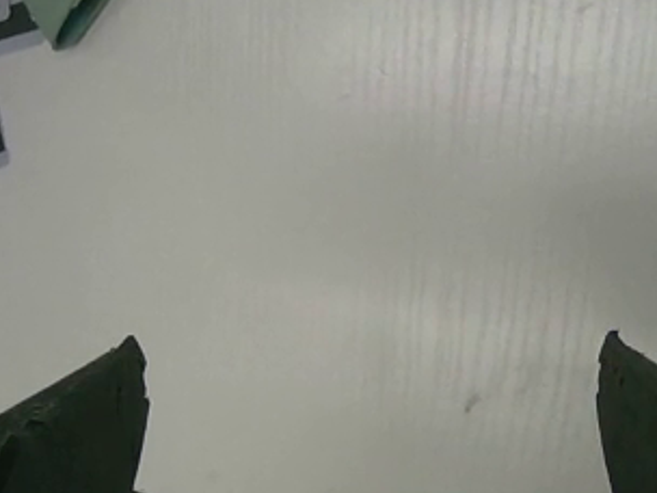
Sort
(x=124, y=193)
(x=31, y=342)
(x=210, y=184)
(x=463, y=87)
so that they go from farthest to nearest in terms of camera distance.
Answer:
(x=31, y=342), (x=124, y=193), (x=210, y=184), (x=463, y=87)

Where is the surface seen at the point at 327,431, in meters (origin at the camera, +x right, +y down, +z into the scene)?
(0.000, 0.061, 0.283)

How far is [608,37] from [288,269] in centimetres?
12.6

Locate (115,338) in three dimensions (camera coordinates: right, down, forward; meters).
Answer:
(-0.082, 0.036, 0.336)

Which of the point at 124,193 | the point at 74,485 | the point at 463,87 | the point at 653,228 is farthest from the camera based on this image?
the point at 124,193

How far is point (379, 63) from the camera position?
0.853 feet

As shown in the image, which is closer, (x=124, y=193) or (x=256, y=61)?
(x=256, y=61)

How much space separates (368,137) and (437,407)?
0.282 feet

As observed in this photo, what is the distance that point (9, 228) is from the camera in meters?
0.366

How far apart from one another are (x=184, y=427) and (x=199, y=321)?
1.63 inches

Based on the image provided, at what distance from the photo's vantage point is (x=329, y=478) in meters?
0.284

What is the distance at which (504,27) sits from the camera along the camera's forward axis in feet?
0.775

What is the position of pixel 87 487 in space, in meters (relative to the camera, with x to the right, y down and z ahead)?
(-0.034, 0.034, 0.122)

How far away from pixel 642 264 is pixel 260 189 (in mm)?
130

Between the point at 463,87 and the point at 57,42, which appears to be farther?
the point at 57,42

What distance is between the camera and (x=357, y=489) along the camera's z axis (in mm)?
278

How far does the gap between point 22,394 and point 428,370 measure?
19.7 centimetres

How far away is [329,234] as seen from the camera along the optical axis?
0.276 meters

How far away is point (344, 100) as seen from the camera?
268 millimetres

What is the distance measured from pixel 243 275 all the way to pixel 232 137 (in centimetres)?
4.8

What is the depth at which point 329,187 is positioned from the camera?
0.274 meters

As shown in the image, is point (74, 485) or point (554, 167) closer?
point (74, 485)

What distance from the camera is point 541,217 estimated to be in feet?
0.770
